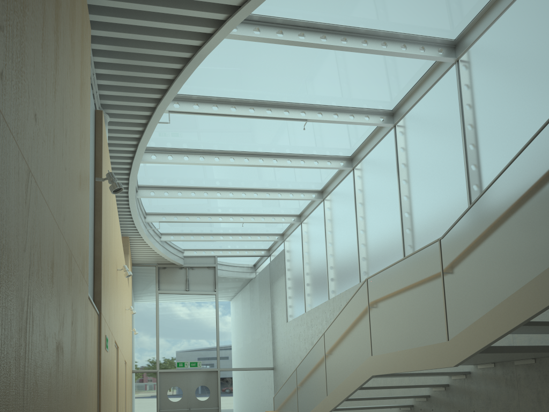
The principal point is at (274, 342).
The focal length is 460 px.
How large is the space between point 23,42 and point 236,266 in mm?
14499

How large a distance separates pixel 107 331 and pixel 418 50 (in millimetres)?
5693

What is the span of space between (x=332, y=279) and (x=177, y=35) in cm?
654

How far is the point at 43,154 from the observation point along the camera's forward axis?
6.09 ft

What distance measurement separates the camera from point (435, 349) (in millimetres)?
4463

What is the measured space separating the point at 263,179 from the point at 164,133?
2.90 m

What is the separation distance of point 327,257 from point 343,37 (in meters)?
5.55

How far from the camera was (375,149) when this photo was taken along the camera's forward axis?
29.1 ft

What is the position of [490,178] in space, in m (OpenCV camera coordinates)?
(2.81, -2.13, 5.93)

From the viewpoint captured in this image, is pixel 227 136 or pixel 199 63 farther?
pixel 227 136

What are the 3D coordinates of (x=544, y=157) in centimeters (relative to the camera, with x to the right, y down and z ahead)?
(193, -132, 326)

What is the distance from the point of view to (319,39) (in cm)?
595

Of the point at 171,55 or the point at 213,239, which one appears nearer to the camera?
the point at 171,55

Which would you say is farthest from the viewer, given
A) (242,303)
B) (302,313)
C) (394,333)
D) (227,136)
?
(242,303)

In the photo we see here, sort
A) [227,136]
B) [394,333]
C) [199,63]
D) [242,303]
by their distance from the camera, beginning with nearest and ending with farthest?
[394,333] < [199,63] < [227,136] < [242,303]

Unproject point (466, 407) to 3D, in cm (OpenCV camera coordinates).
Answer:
(267, 91, 635)

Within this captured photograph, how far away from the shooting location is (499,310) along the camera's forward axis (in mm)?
3655

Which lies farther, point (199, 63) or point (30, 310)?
point (199, 63)

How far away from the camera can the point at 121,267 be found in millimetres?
8078

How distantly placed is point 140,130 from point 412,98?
4.49m

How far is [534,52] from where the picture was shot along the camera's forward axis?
17.2 ft

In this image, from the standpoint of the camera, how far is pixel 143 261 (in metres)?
14.9

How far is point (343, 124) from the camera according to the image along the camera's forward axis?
27.6ft
